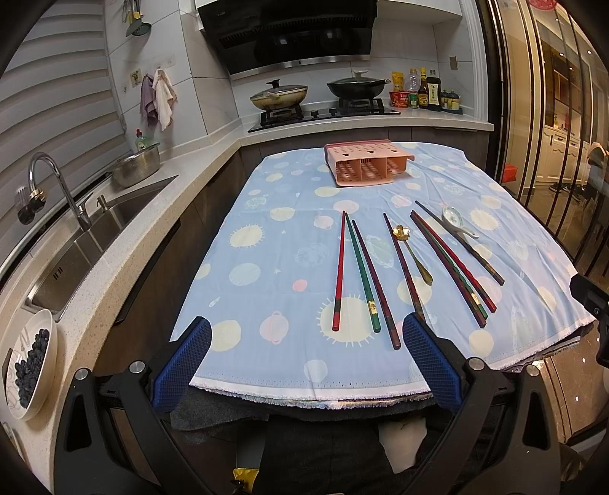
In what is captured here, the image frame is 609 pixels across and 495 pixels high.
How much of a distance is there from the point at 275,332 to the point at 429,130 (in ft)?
3.671

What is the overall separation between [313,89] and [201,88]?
74.5 cm

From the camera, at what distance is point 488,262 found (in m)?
0.268

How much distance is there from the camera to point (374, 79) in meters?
0.954

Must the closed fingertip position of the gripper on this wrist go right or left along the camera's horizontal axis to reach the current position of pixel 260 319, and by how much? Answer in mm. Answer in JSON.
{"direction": "left", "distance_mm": 53}

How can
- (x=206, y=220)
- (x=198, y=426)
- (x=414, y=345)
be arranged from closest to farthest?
1. (x=414, y=345)
2. (x=198, y=426)
3. (x=206, y=220)

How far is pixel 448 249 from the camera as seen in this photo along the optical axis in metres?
0.303

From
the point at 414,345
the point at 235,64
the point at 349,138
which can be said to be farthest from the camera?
the point at 235,64

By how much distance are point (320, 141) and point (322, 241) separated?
2.496 ft

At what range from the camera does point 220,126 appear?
3.546ft

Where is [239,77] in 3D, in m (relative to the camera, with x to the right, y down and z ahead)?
(-0.420, -1.087, 1.176)

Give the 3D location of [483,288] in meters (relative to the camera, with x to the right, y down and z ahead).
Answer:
(0.235, 0.054, 0.241)

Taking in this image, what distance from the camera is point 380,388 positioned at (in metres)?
0.184

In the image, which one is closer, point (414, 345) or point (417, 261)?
point (414, 345)

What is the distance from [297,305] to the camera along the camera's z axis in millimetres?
279

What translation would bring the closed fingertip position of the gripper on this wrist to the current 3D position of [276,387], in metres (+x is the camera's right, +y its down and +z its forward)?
(-0.028, 0.104, 0.071)

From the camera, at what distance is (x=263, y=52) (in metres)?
1.024

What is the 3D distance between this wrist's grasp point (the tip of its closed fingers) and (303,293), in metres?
0.164

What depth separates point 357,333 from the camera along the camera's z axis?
23.6 centimetres

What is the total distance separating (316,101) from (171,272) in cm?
139.2

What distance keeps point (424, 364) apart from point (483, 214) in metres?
0.419

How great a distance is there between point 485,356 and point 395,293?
0.140 metres

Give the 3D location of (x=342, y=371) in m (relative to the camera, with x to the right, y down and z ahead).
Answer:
(0.037, 0.122, 0.205)

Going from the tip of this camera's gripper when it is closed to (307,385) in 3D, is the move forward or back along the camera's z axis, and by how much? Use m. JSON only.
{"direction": "forward", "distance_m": 0.069}

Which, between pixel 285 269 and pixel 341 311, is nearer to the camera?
pixel 341 311

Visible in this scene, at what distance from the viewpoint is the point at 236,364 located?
0.226 meters
